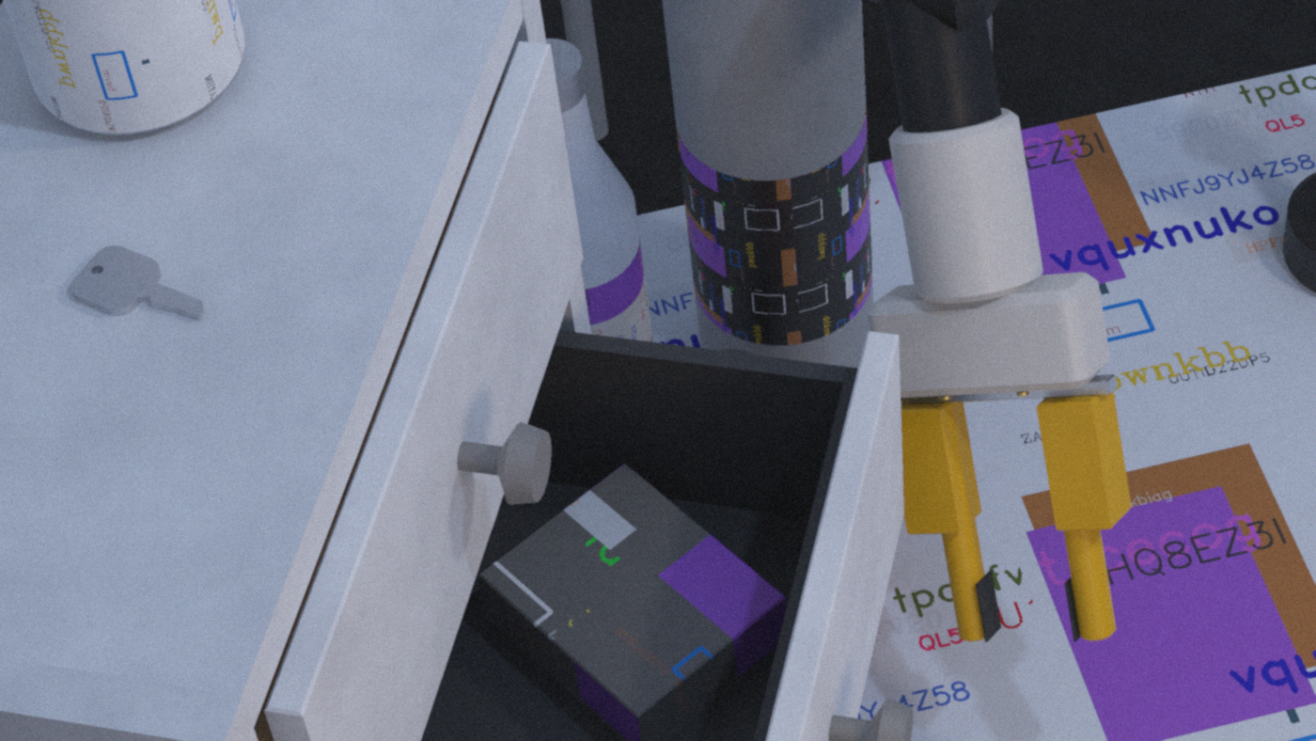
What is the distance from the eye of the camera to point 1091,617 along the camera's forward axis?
1184mm

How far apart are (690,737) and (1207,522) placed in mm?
347

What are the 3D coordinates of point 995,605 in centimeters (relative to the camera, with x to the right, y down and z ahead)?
(14.3, 9.9, 122.0)

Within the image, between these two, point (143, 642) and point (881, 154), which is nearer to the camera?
point (143, 642)

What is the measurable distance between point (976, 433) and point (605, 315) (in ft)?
0.640

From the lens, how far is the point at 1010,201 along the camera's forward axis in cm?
114.3

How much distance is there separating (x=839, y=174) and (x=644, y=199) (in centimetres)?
150.2

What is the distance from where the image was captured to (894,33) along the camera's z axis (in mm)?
1139

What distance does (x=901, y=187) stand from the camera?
3.788 ft

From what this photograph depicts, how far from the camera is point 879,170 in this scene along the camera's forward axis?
4.969ft

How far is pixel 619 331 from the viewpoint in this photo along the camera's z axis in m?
1.354

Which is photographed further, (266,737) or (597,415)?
(597,415)

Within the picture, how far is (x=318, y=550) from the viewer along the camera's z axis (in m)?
0.874

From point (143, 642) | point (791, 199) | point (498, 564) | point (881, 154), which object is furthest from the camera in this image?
point (881, 154)

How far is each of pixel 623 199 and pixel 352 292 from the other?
0.404m

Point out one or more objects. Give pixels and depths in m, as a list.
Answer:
- key [128, 285]: 0.926 m

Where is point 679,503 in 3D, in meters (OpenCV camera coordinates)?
(0.009, 0.055, 1.190)

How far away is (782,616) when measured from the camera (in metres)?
1.124
